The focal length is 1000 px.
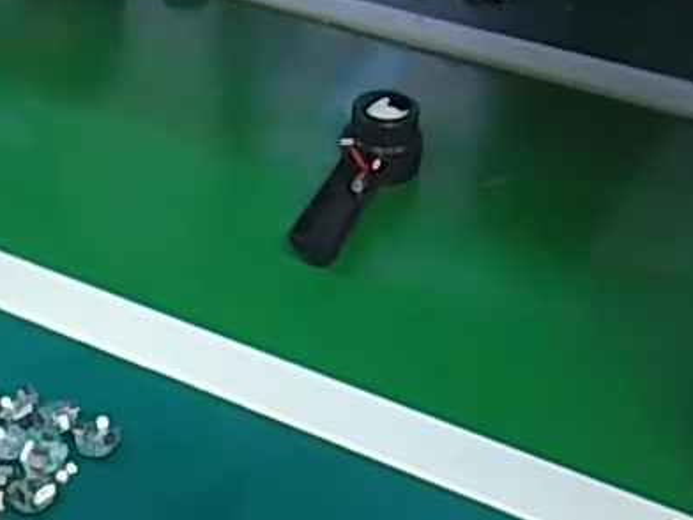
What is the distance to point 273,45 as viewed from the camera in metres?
1.88

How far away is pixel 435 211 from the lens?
150.6 centimetres

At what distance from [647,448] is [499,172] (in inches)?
16.12

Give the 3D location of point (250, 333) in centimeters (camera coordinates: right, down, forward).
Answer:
(-17.0, 12.9, 174.5)

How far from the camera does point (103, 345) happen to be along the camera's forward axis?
59.4 cm

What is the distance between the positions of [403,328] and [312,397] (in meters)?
1.05

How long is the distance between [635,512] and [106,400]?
288mm

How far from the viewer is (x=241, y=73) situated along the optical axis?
6.337 ft

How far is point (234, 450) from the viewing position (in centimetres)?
53.6

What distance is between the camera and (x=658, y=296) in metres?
1.22

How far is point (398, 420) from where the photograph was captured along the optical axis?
558mm

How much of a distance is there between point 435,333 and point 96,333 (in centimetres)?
101.3

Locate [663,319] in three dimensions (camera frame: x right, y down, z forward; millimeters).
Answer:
(382, 72, 1226)

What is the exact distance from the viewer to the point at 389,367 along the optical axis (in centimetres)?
163.4

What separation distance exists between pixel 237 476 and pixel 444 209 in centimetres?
99.4

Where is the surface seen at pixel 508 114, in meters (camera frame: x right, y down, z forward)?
(0.212, -0.193, 1.330)

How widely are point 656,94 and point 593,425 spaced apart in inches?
26.31

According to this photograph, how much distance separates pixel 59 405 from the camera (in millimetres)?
544
